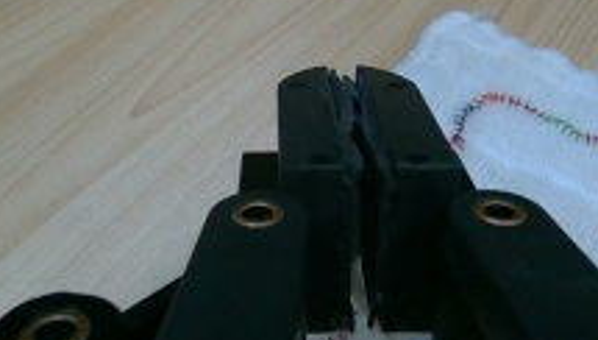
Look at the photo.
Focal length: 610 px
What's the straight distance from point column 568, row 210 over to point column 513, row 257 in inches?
5.0
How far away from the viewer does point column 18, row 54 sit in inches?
8.2
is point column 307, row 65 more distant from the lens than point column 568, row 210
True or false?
True
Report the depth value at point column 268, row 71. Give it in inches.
8.2
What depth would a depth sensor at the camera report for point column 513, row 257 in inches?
2.7
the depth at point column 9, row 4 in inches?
8.7
